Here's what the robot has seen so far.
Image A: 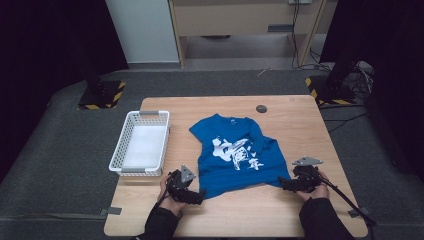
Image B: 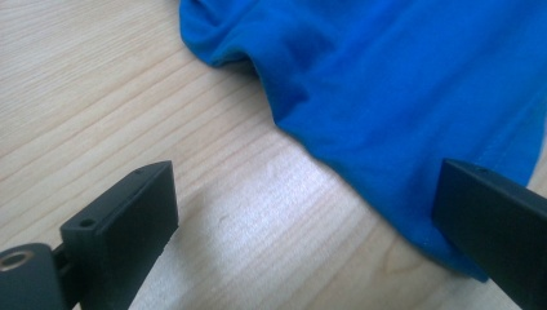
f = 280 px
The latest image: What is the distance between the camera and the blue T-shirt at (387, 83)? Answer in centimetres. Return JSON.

{"result_cm": 12.3}

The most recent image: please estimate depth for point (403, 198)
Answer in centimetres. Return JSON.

{"result_cm": 10.3}

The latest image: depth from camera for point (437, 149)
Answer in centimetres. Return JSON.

{"result_cm": 10.5}

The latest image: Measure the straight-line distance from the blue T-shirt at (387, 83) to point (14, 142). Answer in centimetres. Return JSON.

{"result_cm": 16.7}

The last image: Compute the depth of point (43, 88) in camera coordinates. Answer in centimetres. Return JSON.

{"result_cm": 13.5}

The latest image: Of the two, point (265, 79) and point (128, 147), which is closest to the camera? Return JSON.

{"result": "point (265, 79)"}

